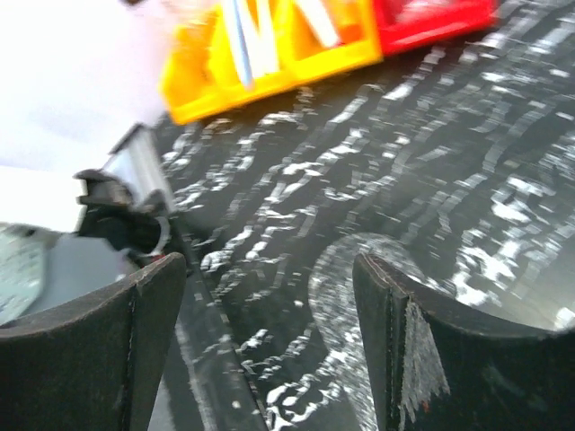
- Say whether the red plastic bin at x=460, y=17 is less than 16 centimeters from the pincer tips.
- nope
